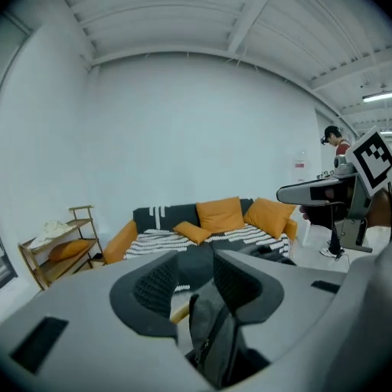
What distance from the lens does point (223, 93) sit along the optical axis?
1424 mm

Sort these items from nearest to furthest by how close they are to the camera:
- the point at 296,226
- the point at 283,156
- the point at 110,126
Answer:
the point at 296,226, the point at 110,126, the point at 283,156

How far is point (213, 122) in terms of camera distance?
146.5 cm

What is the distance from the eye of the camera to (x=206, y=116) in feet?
4.727

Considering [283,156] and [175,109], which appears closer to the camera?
[175,109]

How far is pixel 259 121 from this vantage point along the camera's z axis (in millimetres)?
1554

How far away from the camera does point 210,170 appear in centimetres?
153.4

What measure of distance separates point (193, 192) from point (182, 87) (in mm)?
1566

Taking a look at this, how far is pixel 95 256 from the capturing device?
1297 mm

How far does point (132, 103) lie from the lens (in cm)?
125.0

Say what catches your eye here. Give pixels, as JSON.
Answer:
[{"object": "dark bag strap", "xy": [214, 337]}]

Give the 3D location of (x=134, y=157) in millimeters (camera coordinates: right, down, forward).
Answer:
(-806, -495, 1377)

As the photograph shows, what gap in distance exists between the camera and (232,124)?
1.508 m

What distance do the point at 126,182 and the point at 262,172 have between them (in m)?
1.978

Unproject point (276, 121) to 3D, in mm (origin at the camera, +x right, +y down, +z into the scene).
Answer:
(1428, -1322, 1592)

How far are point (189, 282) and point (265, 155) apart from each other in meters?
1.943

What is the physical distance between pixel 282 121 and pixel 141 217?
2.837m

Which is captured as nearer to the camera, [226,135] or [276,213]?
[276,213]
